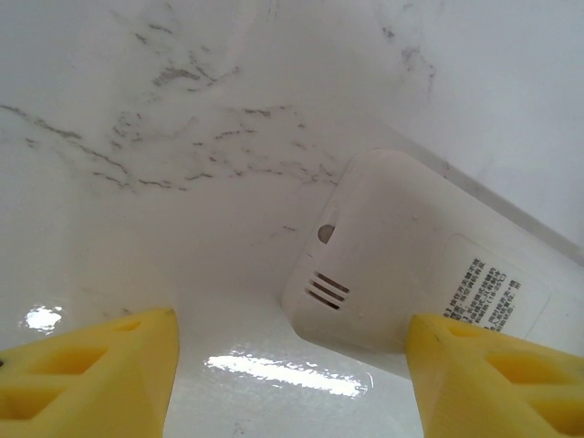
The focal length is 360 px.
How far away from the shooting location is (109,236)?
85 mm

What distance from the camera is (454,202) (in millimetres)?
90

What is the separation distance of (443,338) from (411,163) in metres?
0.042

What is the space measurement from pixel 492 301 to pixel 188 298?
8.2cm

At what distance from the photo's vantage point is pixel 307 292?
8.7 centimetres

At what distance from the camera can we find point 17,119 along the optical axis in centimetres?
7.6

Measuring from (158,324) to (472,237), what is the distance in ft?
0.263

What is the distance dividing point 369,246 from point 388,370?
0.122 ft

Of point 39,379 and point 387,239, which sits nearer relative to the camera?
point 39,379

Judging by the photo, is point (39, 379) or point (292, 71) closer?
point (39, 379)

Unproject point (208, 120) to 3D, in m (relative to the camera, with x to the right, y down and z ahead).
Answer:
(-0.020, -0.023, 0.086)

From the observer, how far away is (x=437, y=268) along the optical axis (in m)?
0.090

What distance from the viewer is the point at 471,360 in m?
0.067

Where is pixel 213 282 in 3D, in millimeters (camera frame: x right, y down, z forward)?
(-20, 17, 94)

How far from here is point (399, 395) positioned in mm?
118

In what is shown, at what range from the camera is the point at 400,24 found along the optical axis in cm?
9.3

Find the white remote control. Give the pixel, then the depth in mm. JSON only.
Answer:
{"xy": [392, 255], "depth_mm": 87}
